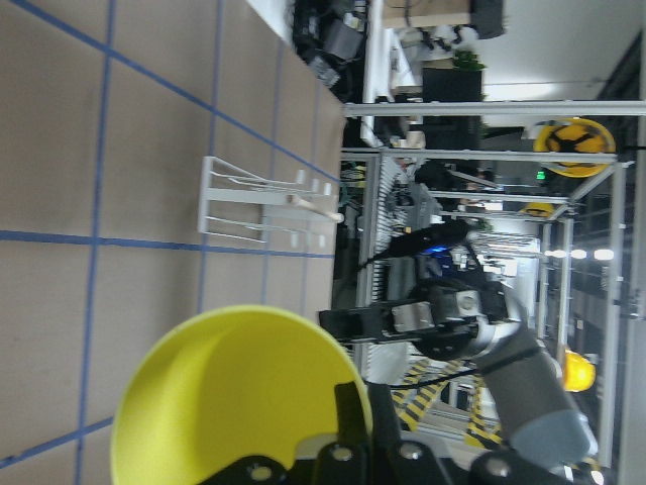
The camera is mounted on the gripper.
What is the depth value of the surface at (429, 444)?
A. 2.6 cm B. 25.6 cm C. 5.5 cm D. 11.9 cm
D.
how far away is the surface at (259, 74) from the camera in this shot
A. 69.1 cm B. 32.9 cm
A.
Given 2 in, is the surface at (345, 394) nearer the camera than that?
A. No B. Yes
A.
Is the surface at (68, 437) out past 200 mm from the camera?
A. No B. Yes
B.
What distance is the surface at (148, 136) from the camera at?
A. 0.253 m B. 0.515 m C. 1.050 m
B.
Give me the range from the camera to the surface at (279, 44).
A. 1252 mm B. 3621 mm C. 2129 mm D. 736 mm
D.
